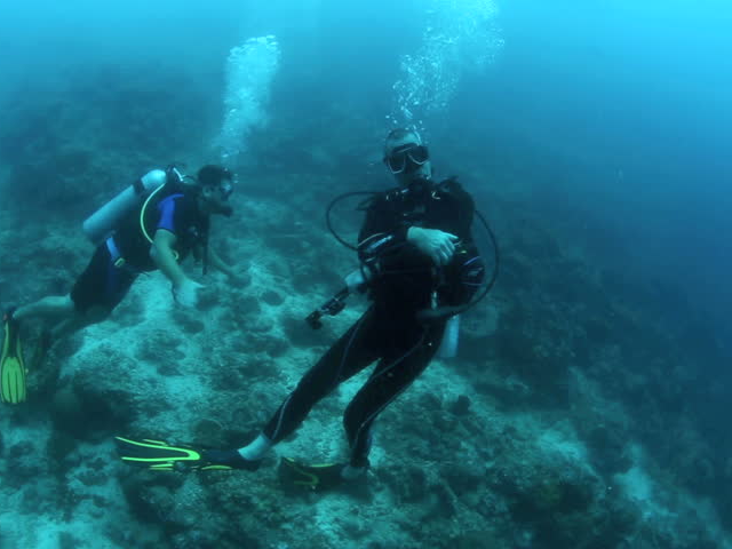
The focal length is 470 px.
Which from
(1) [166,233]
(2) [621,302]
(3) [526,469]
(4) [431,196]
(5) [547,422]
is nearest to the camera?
(4) [431,196]

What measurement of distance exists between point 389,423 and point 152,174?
4.76 metres

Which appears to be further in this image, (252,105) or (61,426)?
(252,105)

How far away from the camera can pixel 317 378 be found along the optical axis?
3.60 meters

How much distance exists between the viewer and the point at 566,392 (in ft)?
32.4

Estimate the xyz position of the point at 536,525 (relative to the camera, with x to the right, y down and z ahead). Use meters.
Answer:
(2.43, 3.61, 7.08)

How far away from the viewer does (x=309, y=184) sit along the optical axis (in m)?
14.5

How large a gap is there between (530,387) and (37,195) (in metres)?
12.8

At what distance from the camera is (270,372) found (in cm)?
738

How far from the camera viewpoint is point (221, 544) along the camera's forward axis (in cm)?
504

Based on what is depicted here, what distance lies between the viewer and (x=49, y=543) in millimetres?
5319

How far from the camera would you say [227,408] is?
639 cm

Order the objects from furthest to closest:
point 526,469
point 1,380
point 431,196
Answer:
1. point 526,469
2. point 1,380
3. point 431,196

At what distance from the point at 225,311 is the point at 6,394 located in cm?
377

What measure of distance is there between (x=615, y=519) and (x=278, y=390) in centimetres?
576

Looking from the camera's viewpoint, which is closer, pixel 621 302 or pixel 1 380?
pixel 1 380

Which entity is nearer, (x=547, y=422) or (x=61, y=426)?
(x=61, y=426)

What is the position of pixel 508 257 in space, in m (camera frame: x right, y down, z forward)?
(3.67, -0.44, 12.80)

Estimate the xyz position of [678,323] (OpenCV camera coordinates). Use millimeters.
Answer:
(9647, 1509, 15709)

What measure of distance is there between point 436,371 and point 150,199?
20.1 feet

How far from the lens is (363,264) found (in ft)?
10.1

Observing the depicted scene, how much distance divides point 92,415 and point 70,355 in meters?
1.28

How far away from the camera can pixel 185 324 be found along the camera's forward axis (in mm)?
8177
